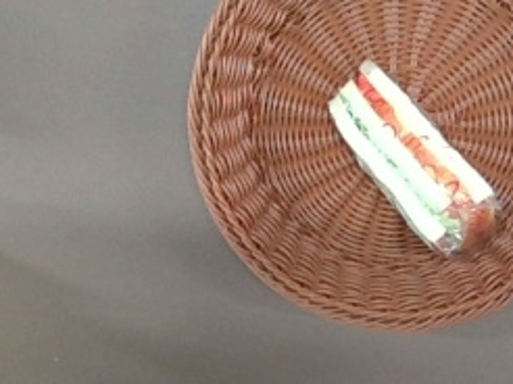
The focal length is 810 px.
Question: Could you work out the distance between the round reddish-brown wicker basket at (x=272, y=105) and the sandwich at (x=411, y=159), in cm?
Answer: 13.6 cm

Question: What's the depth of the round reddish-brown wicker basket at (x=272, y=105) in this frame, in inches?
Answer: 23.6 in

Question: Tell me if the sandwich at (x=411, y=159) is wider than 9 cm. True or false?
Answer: false

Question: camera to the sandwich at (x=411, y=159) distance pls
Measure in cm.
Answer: 51.7 cm

